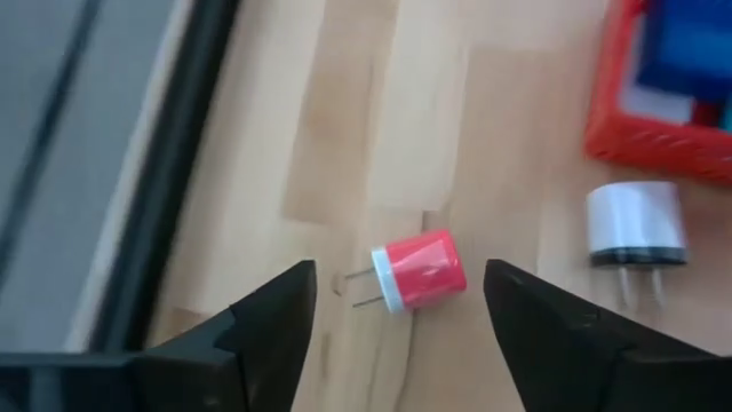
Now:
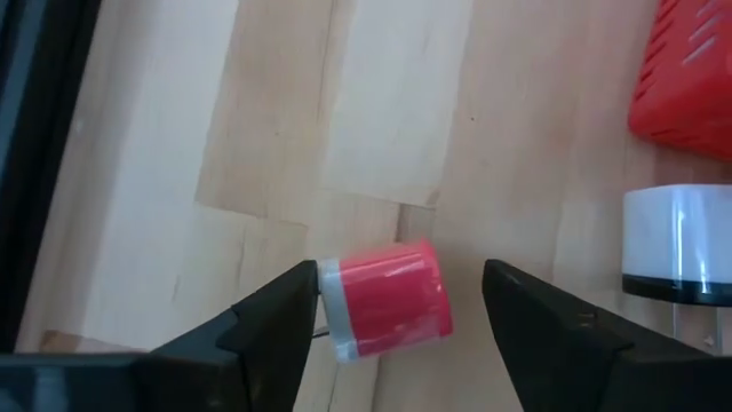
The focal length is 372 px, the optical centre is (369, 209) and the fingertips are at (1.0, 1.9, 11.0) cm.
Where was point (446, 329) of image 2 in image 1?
[462, 286]
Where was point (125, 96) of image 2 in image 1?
[231, 152]
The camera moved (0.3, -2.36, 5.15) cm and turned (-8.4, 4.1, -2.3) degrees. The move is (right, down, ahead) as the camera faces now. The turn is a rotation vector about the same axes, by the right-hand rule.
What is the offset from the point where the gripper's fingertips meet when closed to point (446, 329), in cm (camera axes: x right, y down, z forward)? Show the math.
Same point in image 1: (462, 286)
Lens distortion: small
Without the rotation = (462, 286) rotated by (8.4, -4.1, 2.3) degrees = (431, 233)
Shift in y = 233 - 329 = -96 px
Pixels from centre = 233 - 209 = 24 px
Depth = (focal length * move down - pixels from centre * move ahead) / shift = (372 * (-2.36) - 24 * 5.15) / (-96) = (-877.92 - 123.6) / (-96) = -1001.52 / (-96) = 10.4 cm
Right of the camera = (x - centre x) * depth / focal length = (446 - 369) * 10.4 / 372 = 2.2 cm
Down from the camera = (y - centre y) * depth / focal length = (329 - 209) * 10.4 / 372 = 3.4 cm
From the fingertips = (right, down, depth) - fingertips = (2.2, 3.4, 10.4) - (1.0, 1.9, 11.0) = (1.2, 1.5, -0.6) cm
Is that point where the fingertips would close? maybe
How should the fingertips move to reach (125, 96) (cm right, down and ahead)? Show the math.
Same point in image 1: (231, 152)
Lens distortion: small
Without the rotation = (231, 152) rotated by (8.4, -4.1, 2.3) degrees = (198, 85)
Shift in x = 198 - 125 = 73 px
Pixels from centre = 198 - 369 = -171 px
Depth = (focal length * move right - pixels from centre * move ahead) / shift = (372 * 0.3 - (-171) * 5.15) / 73 = (111.6 - (-880.65)) / 73 = 992.25 / 73 = 13.6 cm
Right of the camera: about -9.1 cm
Down from the camera: about -4.2 cm
From the fingertips = (right, down, depth) - fingertips = (-9.1, -4.2, 13.6) - (1.0, 1.9, 11.0) = (-10.1, -6.1, 2.6) cm
Is that point where the fingertips would close? no
